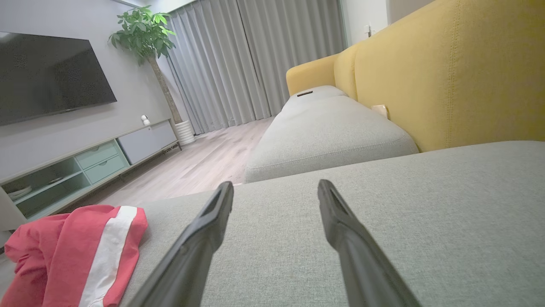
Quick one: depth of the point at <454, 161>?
0.35 meters

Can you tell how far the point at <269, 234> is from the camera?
0.29 meters

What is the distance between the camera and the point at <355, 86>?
1.53 meters

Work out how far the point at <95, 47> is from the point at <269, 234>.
3.37 meters

